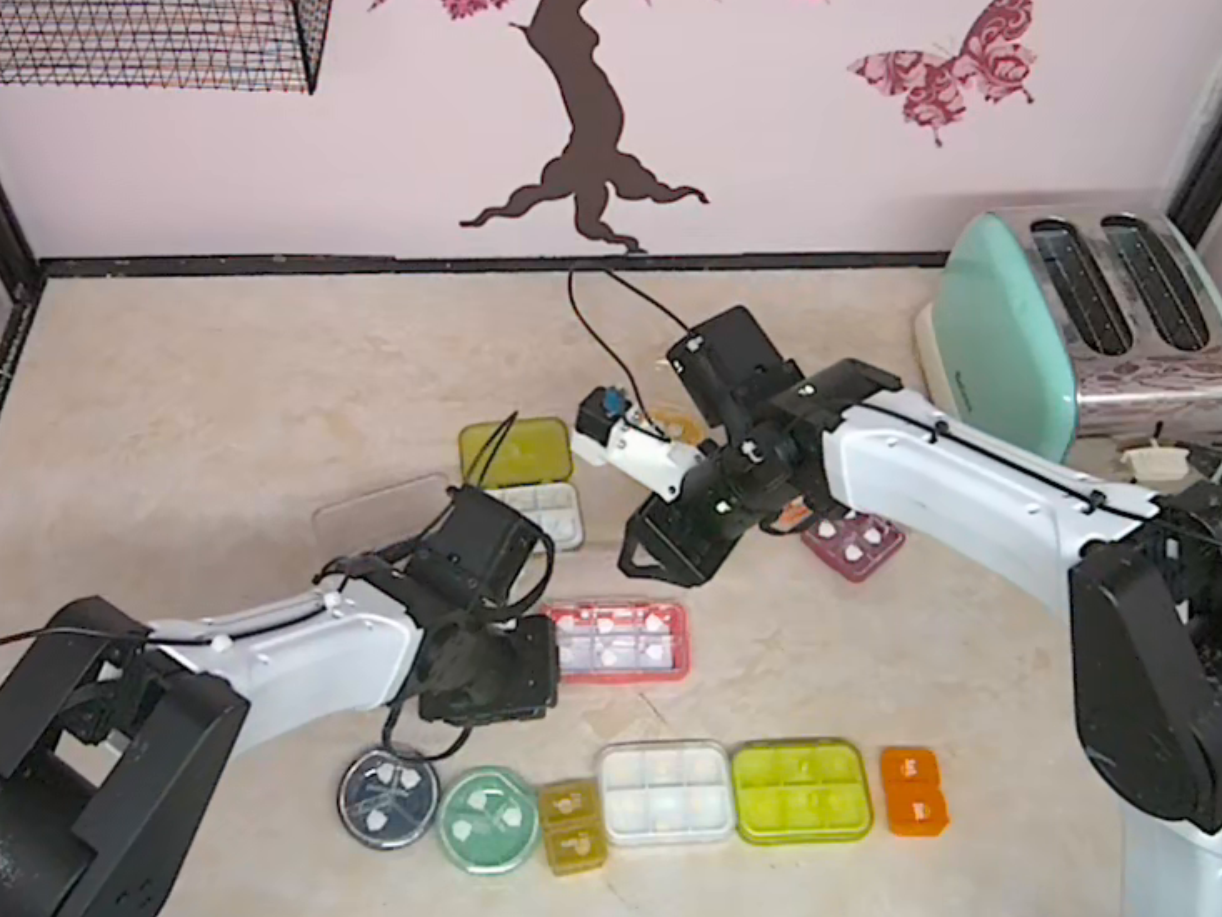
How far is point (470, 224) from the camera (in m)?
1.24
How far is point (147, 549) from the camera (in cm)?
102.0
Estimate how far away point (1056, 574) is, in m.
0.55
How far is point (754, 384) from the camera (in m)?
0.77
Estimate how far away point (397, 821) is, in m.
0.87
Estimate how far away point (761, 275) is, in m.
1.23
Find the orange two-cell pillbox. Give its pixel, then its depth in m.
(917, 804), 0.864 m
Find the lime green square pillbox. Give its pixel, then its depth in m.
(786, 791), 0.881 m
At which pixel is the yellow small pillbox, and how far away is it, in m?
(577, 837), 0.845 m
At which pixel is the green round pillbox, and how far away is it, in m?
(487, 817), 0.864 m
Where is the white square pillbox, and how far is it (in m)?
(661, 791), 0.879 m
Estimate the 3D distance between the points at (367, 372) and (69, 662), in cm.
66.3
